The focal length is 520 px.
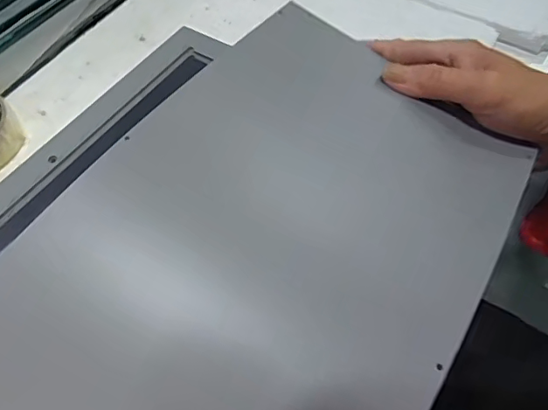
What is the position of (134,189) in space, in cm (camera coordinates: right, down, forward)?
(-11.2, -1.3, 40.7)

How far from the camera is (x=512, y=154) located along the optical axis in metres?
0.352

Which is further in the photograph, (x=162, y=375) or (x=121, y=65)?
(x=121, y=65)

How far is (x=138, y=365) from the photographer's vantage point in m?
0.399

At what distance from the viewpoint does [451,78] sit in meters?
0.342

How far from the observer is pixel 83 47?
0.552 meters

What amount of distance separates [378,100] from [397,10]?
29.8 cm

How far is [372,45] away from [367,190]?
0.347ft

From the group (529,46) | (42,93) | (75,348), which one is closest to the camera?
(75,348)

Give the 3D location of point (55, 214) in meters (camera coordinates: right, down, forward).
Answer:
(-0.174, 0.007, 0.399)

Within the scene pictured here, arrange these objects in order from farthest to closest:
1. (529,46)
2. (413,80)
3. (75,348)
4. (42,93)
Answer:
(529,46) → (42,93) → (75,348) → (413,80)

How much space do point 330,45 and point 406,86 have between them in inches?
2.40

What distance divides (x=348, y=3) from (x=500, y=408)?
44.5 cm

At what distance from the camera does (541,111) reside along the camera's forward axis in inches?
13.30

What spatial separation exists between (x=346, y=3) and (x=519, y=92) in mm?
332

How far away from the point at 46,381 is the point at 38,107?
0.877 feet

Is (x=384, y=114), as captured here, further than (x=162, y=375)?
No

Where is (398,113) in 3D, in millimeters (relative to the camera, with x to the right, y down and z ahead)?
(84, -64, 360)

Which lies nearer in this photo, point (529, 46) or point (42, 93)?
point (42, 93)

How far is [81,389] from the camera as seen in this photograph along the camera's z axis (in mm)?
384

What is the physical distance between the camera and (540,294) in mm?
1422

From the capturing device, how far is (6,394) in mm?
363

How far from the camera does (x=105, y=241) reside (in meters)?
0.407
